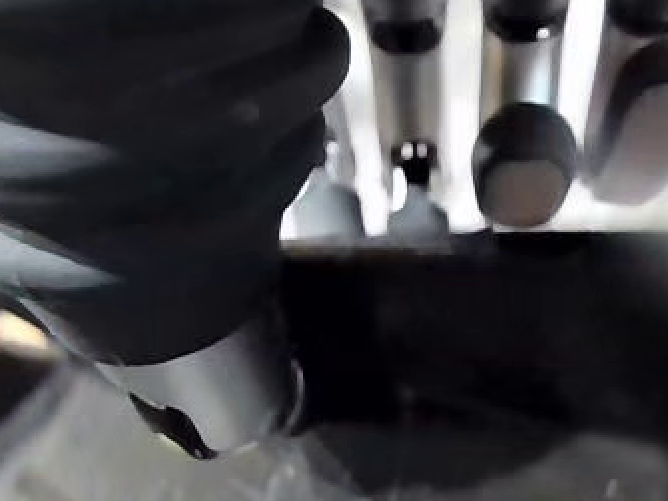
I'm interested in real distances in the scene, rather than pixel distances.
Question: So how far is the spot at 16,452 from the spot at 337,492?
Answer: 8.8 cm.

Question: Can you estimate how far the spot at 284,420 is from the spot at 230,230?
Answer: 4.5 cm.

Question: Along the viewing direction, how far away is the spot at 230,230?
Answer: 7.3 cm.

